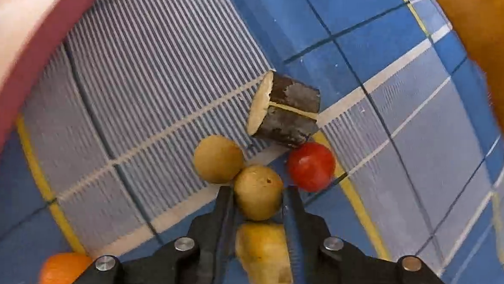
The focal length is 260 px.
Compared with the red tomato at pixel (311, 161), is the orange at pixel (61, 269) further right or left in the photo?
Left
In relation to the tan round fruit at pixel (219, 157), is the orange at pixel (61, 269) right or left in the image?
Left
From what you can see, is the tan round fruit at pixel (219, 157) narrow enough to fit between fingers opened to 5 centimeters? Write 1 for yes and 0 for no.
1
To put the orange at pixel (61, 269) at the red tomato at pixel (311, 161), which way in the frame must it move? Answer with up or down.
Up
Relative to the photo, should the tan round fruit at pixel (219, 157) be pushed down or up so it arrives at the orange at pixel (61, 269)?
Down
